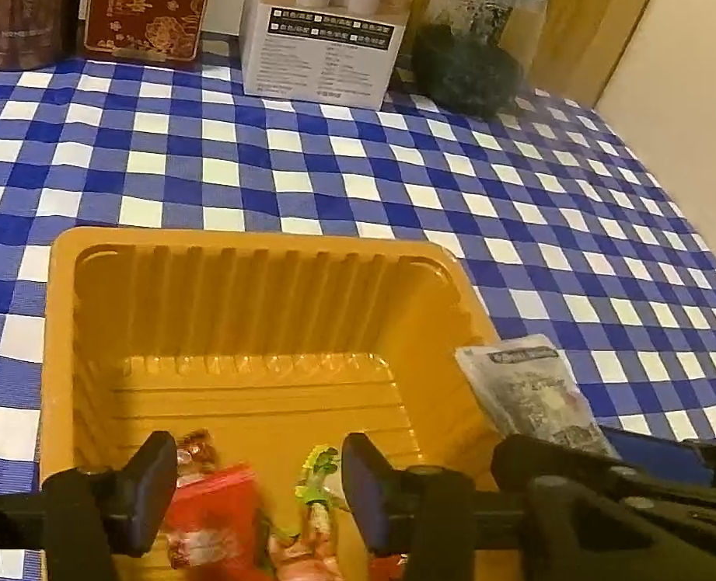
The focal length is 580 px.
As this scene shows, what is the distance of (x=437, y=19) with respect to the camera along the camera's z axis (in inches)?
21.78

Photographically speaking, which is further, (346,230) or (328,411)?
(346,230)

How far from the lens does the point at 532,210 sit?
512 millimetres

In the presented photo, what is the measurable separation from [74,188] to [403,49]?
0.424 m

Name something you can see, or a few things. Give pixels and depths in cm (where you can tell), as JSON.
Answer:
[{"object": "orange tray", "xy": [261, 255], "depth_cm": 27.6}, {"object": "checked tablecloth", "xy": [354, 168], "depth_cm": 46.3}, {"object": "glass jar", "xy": [480, 29]}]

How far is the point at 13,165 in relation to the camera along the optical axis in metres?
0.342

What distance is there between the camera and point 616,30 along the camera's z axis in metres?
0.691

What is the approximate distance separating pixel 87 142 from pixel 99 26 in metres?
0.143

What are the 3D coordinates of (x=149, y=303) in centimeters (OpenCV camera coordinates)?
(-9.9, 0.6, 26.5)

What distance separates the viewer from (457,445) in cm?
28.5

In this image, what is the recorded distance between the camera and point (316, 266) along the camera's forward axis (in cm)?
29.2

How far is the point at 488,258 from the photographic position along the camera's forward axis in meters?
0.438

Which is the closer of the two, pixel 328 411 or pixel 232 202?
pixel 328 411

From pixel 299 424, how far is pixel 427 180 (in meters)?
0.270

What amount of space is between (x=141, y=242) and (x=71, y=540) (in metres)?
0.199

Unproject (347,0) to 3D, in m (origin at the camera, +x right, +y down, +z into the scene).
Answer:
(-0.002, -0.246, 0.451)

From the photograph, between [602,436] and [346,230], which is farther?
[346,230]

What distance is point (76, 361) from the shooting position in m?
0.201
